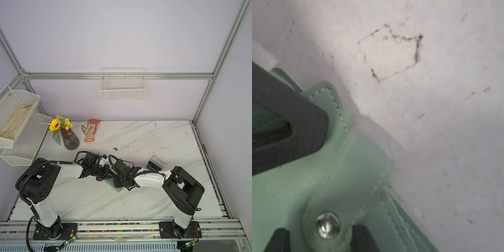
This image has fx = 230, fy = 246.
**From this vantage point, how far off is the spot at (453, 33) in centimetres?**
9.8 centimeters

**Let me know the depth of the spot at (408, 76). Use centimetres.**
10.1 centimeters

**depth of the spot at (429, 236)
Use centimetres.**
10.8 centimeters

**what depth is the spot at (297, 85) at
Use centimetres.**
10.4 centimeters

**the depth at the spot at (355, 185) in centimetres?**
9.8 centimeters

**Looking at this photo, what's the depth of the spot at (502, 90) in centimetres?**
10.0 centimeters

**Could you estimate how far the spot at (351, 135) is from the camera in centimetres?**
10.1 centimeters

